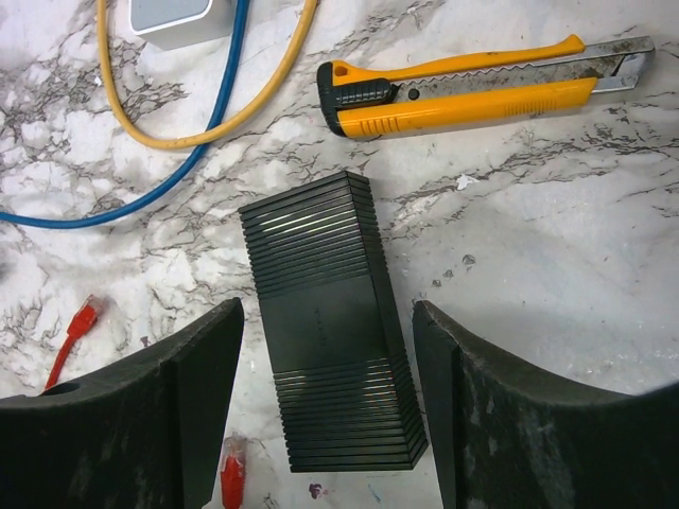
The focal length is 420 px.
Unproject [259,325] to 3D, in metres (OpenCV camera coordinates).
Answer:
(-0.050, 0.040, 0.249)

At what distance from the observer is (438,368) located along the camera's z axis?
11.0 cm

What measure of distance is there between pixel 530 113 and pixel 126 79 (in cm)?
27.0

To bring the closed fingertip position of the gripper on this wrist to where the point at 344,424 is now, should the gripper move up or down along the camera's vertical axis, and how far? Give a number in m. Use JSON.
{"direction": "down", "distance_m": 0.060}

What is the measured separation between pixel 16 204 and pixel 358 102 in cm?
32.5

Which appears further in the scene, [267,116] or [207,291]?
[207,291]

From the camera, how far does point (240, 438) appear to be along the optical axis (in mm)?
256

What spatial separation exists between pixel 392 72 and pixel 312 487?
226 mm

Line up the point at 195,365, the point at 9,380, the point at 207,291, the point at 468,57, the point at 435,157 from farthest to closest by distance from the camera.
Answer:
the point at 9,380, the point at 207,291, the point at 435,157, the point at 468,57, the point at 195,365

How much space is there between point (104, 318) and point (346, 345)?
210mm

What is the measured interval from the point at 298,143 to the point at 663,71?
0.559ft

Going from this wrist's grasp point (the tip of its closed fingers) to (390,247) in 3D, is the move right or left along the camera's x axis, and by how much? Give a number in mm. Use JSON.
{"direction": "right", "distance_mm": 31}

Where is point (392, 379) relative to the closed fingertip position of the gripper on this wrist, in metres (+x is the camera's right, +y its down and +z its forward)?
(0.028, 0.035, 0.038)

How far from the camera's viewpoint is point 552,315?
18.4 cm

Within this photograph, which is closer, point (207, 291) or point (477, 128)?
point (477, 128)

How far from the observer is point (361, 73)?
20.4 cm

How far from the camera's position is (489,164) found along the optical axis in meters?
0.194

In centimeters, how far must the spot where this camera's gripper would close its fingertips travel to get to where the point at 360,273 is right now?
4.8

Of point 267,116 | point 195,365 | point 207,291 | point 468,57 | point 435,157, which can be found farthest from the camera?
point 207,291

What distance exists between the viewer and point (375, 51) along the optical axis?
217 mm

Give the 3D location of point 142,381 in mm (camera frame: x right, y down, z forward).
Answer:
(-39, 24, 80)

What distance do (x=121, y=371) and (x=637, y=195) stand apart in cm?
19.5

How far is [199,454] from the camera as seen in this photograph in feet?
0.346

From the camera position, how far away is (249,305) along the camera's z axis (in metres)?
0.251

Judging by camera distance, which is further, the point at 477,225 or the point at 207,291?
the point at 207,291

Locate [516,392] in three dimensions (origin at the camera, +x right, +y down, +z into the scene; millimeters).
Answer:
(29, 23, 69)

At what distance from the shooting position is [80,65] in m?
0.315
